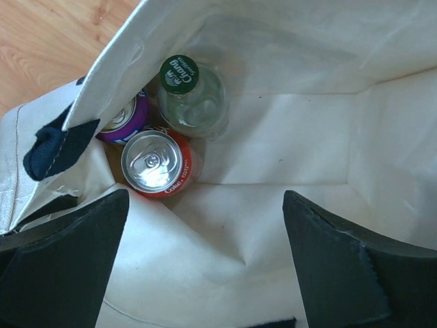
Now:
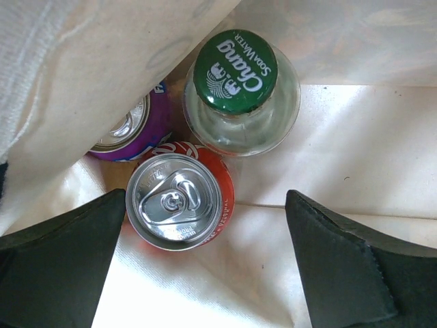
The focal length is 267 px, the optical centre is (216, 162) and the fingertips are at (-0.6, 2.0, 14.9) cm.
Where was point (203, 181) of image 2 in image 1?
[170, 147]
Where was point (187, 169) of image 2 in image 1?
[160, 141]
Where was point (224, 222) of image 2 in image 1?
[186, 175]
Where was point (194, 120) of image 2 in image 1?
[165, 110]
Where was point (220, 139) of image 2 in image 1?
[180, 119]
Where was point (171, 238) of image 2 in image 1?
[150, 185]
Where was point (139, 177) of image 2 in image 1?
[130, 148]
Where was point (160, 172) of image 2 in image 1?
[143, 143]
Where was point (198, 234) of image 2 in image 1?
[168, 182]
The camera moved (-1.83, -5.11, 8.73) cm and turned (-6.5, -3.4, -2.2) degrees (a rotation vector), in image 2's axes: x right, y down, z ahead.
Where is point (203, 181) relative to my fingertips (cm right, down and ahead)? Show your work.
Match in image 1: (170, 147)
Lens distortion: small
Without the rotation = (170, 147) rotated by (6.5, 3.4, 2.2) degrees = (187, 115)
Shift in y = 115 − 181 = -66 px
Pixels from centre = 115 − 162 = -47 px
Depth = (focal length × move down − pixels from centre × move ahead) ÷ shift = (267 × (-5.11) − (-47) × 8.73) ÷ (-66) = (-1364.37 − (-410.31)) ÷ (-66) = -954.06 ÷ (-66) = 14.5 cm
Right of the camera = (x − centre x) × depth ÷ focal length = (203 − 216) × 14.5 ÷ 267 = -0.7 cm
Down from the camera = (y − centre y) × depth ÷ focal length = (181 − 162) × 14.5 ÷ 267 = 1.0 cm
Offset = (right, down, depth) − fingertips = (-0.7, 1.0, 14.5) − (-0.6, 2.0, 14.9) = (-0.1, -1.0, -0.4) cm
Is that point where the fingertips would close? yes
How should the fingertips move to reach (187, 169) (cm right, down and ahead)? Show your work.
Match in image 1: (160, 141)
Lens distortion: small
Without the rotation = (160, 141) rotated by (6.5, 3.4, 2.2) degrees = (177, 109)
Shift in y = 109 − 169 = -60 px
Pixels from centre = 109 − 162 = -53 px
Depth = (focal length × move down − pixels from centre × move ahead) ÷ shift = (267 × (-5.11) − (-53) × 8.73) ÷ (-60) = (-1364.37 − (-462.69)) ÷ (-60) = -901.68 ÷ (-60) = 15.0 cm
Right of the camera = (x − centre x) × depth ÷ focal length = (187 − 216) × 15.0 ÷ 267 = -1.6 cm
Down from the camera = (y − centre y) × depth ÷ focal length = (169 − 162) × 15.0 ÷ 267 = 0.4 cm
Offset = (right, down, depth) − fingertips = (-1.6, 0.4, 15.0) − (-0.6, 2.0, 14.9) = (-1.0, -1.6, 0.1) cm
Is that point where the fingertips would close? maybe
